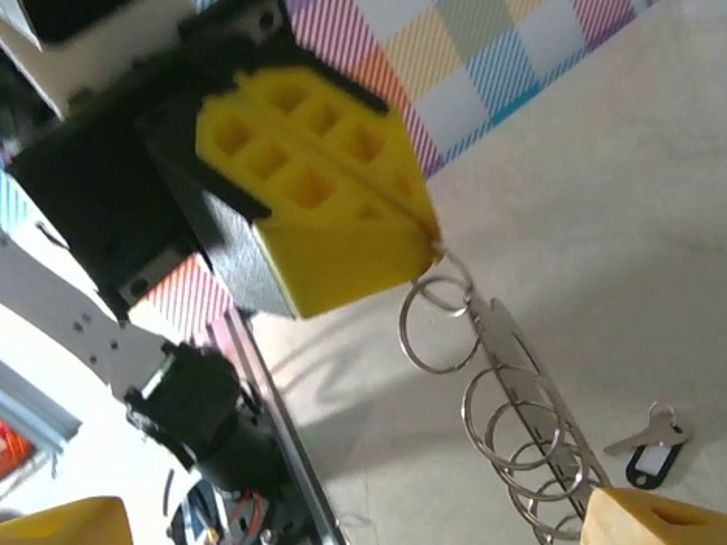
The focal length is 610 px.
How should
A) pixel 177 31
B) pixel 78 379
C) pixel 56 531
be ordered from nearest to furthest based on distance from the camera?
pixel 56 531 → pixel 177 31 → pixel 78 379

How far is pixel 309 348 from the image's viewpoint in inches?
25.90

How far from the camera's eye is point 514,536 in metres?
0.384

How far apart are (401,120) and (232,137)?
4.1cm

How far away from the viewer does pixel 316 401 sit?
0.587 metres

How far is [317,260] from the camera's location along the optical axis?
5.49 inches

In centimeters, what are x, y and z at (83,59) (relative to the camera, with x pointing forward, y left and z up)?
(15.4, 7.1, 5.4)

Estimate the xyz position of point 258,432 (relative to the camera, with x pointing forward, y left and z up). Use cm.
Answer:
(53.2, 9.3, -14.2)

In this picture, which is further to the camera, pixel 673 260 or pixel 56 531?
pixel 673 260

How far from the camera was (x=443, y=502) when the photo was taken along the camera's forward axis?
0.429 meters

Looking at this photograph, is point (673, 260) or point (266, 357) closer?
point (673, 260)

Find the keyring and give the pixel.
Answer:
(508, 390)

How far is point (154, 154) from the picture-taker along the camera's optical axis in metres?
0.144

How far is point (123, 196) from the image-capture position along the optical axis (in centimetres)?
16.3

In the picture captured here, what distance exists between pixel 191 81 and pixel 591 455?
1.139 feet

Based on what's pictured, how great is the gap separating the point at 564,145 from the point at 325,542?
0.487 meters

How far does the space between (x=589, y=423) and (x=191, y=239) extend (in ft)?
1.081

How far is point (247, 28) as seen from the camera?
18.3 centimetres
